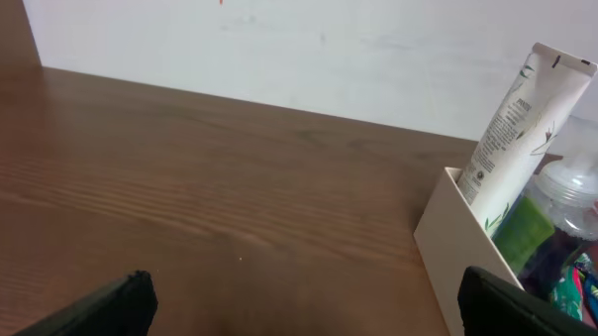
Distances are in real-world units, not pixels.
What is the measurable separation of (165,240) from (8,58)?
0.527m

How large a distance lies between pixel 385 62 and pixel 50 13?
0.592 m

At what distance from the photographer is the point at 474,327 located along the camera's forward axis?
0.087 metres

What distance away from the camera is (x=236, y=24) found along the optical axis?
0.540m

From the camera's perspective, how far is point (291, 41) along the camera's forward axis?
0.545 m

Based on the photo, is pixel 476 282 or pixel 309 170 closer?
pixel 476 282

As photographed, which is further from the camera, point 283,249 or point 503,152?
point 283,249

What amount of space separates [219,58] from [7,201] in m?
0.373

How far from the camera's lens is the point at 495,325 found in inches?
3.08

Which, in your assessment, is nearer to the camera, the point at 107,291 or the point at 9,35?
the point at 107,291

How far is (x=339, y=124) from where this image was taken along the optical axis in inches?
22.97

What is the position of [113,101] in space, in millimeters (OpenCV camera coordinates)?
(-314, -112, 541)

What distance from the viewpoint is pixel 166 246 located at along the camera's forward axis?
0.301 m

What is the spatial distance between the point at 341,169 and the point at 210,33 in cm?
33.0

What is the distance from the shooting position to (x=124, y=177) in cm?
37.7

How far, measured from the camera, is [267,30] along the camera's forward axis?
0.539m

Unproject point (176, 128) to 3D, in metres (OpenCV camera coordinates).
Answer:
(-0.187, -0.061, 0.493)
